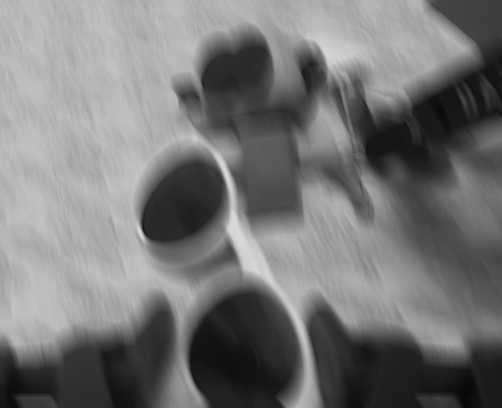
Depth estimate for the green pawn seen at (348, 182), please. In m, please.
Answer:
0.206 metres
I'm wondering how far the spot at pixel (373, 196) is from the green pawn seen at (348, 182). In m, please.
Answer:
0.015 metres
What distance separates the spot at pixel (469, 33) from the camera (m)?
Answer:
0.301 metres
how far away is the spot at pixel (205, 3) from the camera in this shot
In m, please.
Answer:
0.312 metres
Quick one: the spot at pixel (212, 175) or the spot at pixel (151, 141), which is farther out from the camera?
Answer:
The spot at pixel (151, 141)
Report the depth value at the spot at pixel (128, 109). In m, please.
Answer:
0.240 metres
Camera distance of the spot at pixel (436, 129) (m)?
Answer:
0.138 metres
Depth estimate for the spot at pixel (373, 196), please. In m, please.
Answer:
0.212 metres
